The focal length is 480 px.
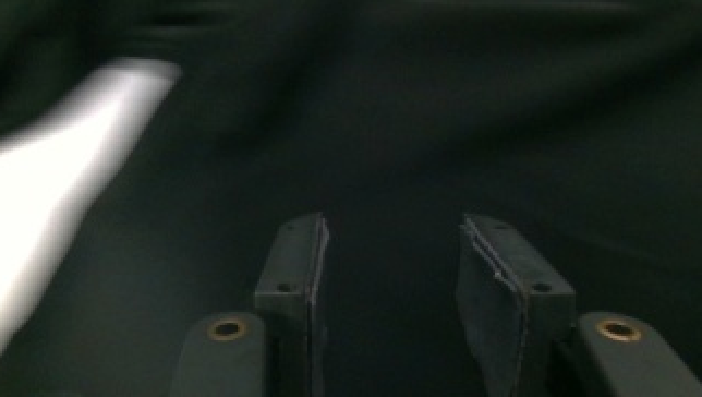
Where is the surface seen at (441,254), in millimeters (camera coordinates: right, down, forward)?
(28, 18, 148)

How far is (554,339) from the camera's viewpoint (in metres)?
0.071

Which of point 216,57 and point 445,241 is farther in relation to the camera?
point 216,57

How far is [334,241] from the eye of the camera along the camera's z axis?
15.6 centimetres

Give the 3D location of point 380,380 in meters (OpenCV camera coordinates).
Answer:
(0.008, 0.050, 0.128)

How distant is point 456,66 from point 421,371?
116 millimetres

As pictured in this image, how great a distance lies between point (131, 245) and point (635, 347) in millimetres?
149

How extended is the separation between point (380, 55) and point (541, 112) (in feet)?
0.216

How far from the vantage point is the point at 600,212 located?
0.158 m

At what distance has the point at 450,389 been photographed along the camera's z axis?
123mm

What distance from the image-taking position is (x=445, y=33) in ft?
0.632

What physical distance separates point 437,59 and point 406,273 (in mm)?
91

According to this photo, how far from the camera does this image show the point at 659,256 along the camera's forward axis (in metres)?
0.148

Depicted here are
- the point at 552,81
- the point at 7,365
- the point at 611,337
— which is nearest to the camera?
the point at 611,337

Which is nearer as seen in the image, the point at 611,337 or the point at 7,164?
the point at 611,337

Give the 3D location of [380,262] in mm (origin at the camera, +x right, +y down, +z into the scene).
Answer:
(9, 20, 148)

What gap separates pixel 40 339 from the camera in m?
0.140

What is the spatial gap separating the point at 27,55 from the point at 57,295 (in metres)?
0.119

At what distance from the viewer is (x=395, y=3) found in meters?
0.201

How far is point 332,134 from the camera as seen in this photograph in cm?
17.8

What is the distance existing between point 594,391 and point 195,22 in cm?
20.5

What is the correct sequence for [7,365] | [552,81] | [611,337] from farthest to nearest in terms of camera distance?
[552,81] > [7,365] > [611,337]
